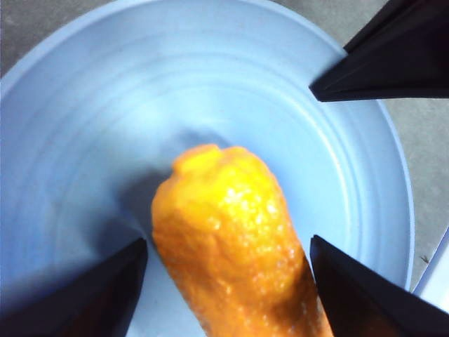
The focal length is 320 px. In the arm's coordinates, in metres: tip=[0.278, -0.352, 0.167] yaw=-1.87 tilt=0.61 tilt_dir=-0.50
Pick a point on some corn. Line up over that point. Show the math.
Corn: pixel (231, 239)
Where the gripper would land: (232, 245)
Gap right in the image: about -0.003 m
Gap up in the image: about 0.002 m
Image right, in the arm's axes = (cos(yaw), sin(yaw)) = (cos(-1.87), sin(-1.87)) = (-0.295, -0.956)
Image up, in the arm's axes = (-sin(yaw), cos(yaw)) = (0.956, -0.295)
Move = gap right * image right + gap up * image up = -0.003 * (-0.295, -0.956) + 0.002 * (0.956, -0.295) = (0.003, 0.002) m
Goal = tip + move = (0.278, -0.352) + (0.003, 0.002) = (0.281, -0.350) m
Length of the move = sqrt(0.003^2 + 0.002^2) = 0.004 m
Lined up to begin with (within 0.02 m)? 0.004 < 0.02, so yes
